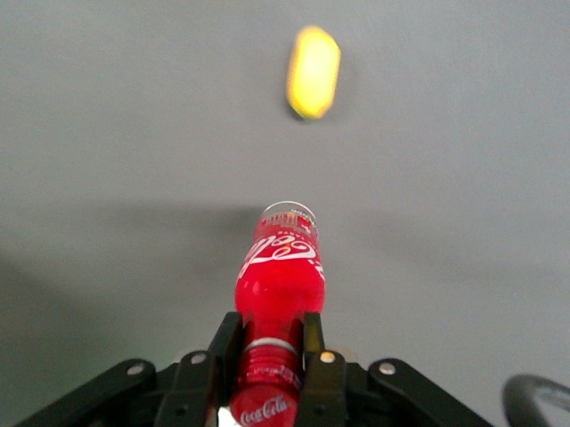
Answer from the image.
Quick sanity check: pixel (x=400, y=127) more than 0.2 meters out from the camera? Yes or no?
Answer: Yes
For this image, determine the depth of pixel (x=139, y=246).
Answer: 0.434 meters
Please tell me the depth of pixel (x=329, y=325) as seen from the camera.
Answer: 0.479 meters
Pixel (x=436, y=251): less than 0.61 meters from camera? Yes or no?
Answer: Yes
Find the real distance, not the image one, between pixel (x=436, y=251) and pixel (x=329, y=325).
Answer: 0.177 meters
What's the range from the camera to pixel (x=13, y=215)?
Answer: 0.417 meters
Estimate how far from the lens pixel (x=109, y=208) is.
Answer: 0.417 meters
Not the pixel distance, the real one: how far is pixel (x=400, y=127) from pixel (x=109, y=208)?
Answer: 0.361 meters
